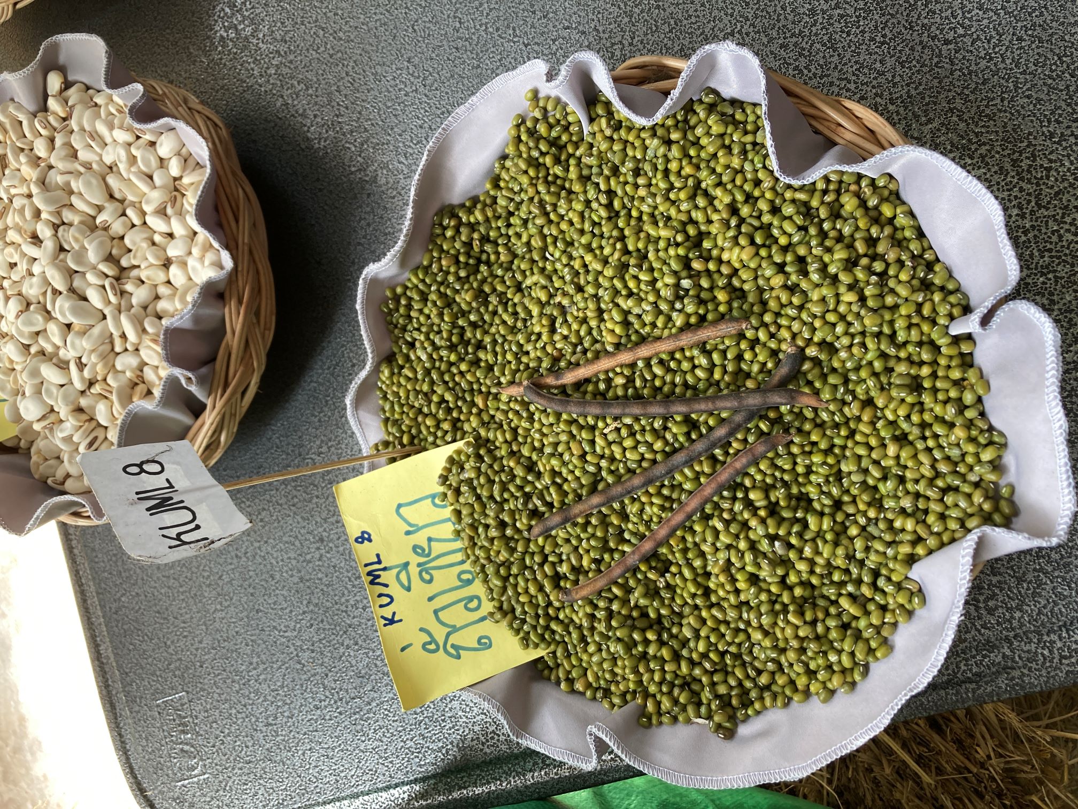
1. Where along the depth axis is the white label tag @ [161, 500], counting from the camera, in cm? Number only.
27.1
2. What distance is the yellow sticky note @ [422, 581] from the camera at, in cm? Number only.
31.0
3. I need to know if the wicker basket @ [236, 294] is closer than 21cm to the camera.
nope
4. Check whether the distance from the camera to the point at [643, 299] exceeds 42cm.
nope
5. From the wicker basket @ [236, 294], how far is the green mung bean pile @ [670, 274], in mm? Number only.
149
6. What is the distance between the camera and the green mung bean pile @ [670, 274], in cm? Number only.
27.4
